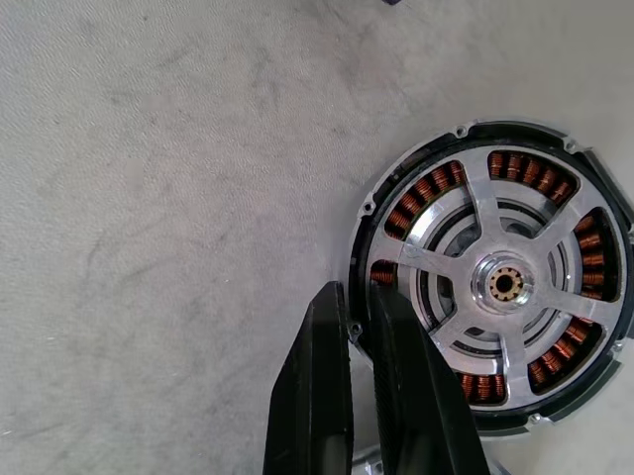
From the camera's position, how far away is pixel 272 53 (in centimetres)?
12.5

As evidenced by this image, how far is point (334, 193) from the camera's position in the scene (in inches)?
5.02

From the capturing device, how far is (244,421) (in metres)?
0.121

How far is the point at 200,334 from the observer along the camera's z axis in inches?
4.63

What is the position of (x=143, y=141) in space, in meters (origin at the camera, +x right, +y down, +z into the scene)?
(-0.049, -0.028, 0.113)

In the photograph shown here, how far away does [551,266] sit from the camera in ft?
0.332

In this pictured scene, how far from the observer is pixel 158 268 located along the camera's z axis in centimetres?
11.5

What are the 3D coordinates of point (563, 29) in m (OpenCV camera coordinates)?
(0.100, -0.082, 0.153)

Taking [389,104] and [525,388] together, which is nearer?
[525,388]

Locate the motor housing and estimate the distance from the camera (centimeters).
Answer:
(416, 202), 10.1 centimeters

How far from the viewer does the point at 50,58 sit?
107mm

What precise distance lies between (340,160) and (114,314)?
0.275ft

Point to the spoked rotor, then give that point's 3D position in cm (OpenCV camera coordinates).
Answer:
[505, 287], at (4.9, 1.3, 9.8)

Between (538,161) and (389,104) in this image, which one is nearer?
(538,161)

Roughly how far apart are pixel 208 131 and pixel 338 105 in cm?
4.3

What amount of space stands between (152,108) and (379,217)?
0.073 meters

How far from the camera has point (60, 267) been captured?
4.27 inches

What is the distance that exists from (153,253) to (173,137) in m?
0.035
